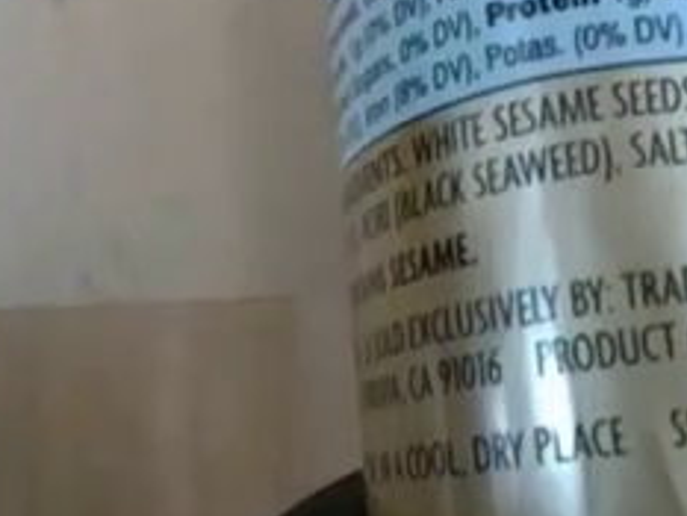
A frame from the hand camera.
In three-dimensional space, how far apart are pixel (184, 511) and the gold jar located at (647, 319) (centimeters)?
7.6 centimetres
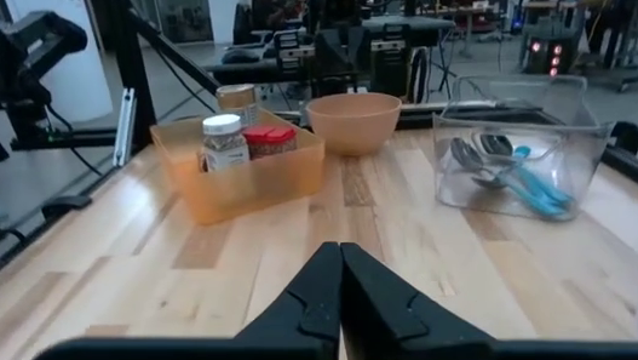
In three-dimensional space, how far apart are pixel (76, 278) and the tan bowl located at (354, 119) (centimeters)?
39.7 centimetres
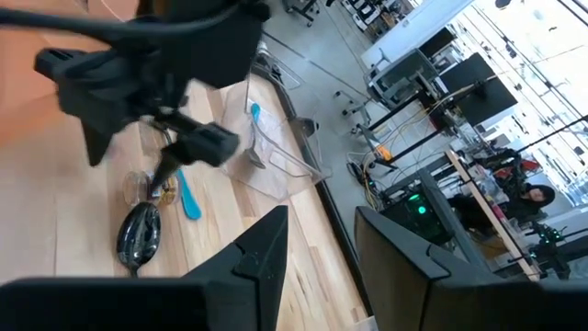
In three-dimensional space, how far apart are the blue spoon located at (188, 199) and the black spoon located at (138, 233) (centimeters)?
9.4 centimetres
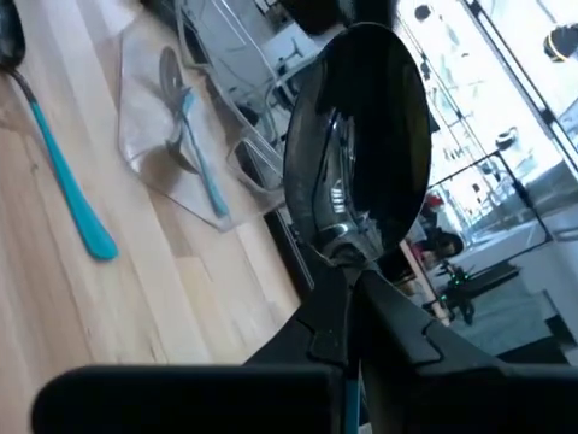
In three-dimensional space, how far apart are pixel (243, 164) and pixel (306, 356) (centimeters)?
28.8 centimetres
